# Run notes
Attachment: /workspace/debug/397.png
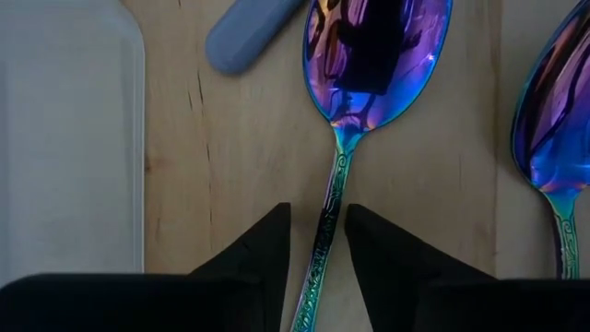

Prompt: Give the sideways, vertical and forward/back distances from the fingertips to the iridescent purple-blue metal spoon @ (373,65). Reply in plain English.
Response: 12 mm right, 54 mm up and 5 mm back.

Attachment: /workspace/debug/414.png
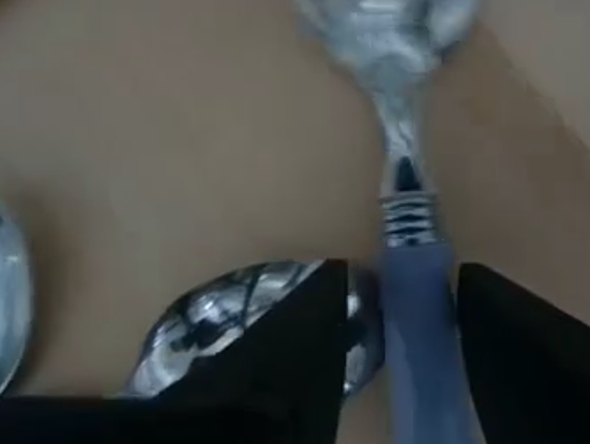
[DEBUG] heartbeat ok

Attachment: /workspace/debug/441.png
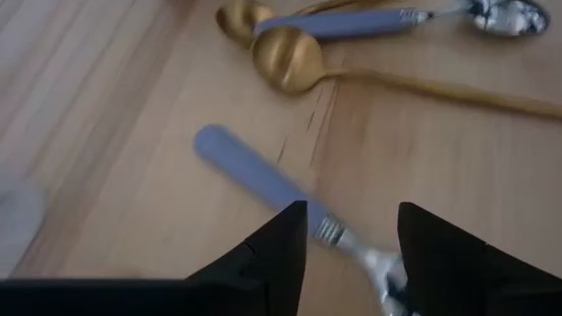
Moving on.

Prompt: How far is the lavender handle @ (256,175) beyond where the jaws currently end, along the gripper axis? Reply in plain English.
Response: 45 mm along the approach axis.

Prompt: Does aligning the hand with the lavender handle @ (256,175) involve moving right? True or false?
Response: False

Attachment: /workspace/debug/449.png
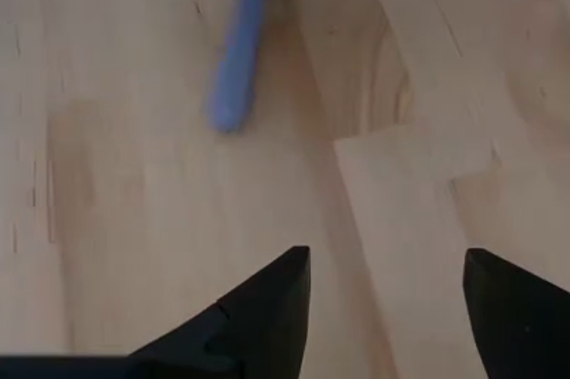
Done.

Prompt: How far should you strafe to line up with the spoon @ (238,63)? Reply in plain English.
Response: Probably 67 mm left.

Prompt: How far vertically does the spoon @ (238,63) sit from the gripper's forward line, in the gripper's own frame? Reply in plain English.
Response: Estimate: 38 mm up.

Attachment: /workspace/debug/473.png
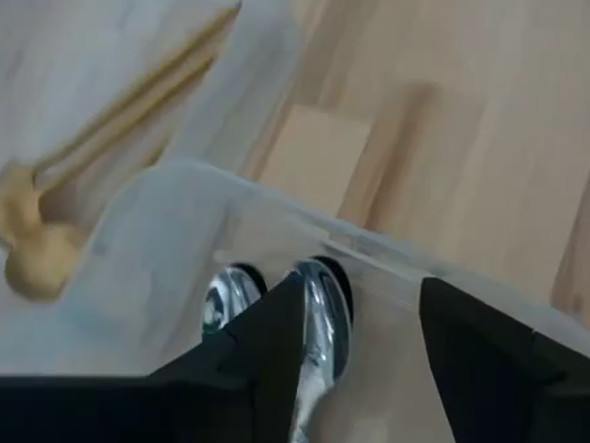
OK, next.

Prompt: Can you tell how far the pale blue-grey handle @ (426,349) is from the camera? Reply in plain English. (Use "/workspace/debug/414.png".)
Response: 100 mm.

